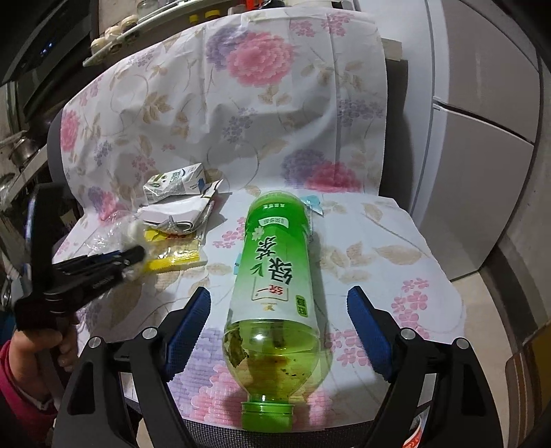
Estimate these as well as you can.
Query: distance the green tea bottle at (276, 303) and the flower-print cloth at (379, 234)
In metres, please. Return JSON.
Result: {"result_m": 0.176}
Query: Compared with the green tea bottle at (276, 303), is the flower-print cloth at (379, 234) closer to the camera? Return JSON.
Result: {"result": false}
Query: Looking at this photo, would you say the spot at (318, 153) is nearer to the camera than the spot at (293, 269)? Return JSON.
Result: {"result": false}
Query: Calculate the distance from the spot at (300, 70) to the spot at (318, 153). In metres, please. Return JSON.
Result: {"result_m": 0.147}
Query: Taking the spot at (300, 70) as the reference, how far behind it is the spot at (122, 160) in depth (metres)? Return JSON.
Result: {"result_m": 0.064}
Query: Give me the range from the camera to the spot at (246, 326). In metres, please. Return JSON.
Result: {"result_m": 0.108}
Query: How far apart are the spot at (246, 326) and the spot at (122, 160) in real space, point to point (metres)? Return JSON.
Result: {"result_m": 0.409}
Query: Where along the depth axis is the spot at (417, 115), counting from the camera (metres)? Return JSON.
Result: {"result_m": 0.335}
